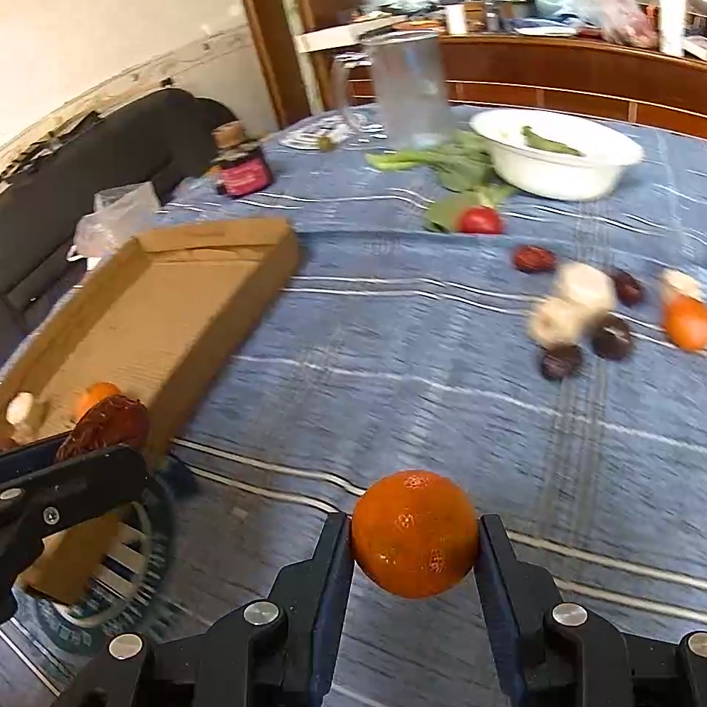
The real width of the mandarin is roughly 0.031 m.
